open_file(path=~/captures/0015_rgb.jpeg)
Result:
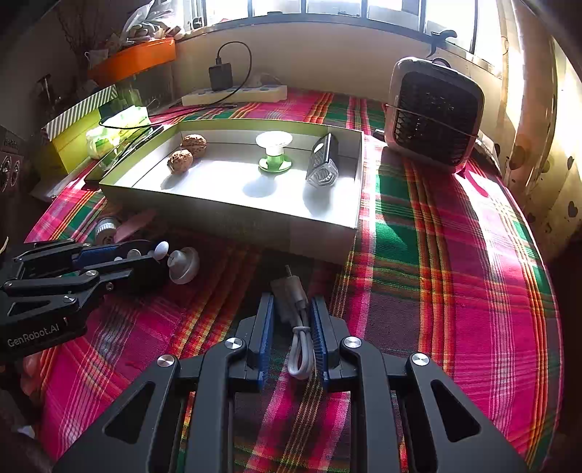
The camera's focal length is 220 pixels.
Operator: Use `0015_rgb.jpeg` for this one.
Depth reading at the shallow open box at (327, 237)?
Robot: Approx. 126 mm
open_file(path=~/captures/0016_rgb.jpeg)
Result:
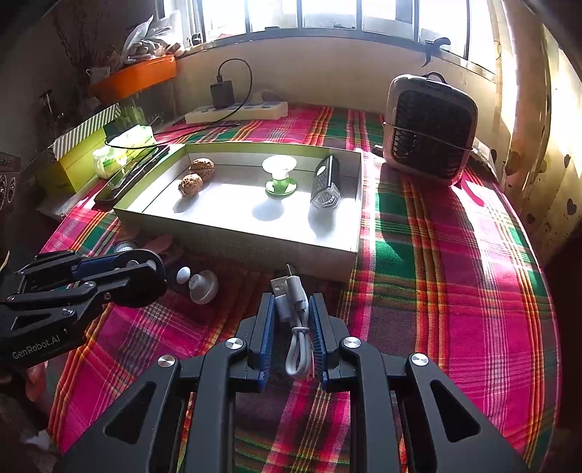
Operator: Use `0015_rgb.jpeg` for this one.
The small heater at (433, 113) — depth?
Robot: Approx. 178 mm
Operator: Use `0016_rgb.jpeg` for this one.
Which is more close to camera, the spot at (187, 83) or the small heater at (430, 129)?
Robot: The small heater at (430, 129)
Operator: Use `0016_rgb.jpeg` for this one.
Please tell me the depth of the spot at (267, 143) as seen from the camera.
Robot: Approx. 246 mm
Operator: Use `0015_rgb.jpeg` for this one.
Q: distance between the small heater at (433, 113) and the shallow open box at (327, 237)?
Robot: Approx. 203 mm
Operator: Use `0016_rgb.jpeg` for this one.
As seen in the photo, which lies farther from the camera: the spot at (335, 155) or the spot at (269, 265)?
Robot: The spot at (335, 155)
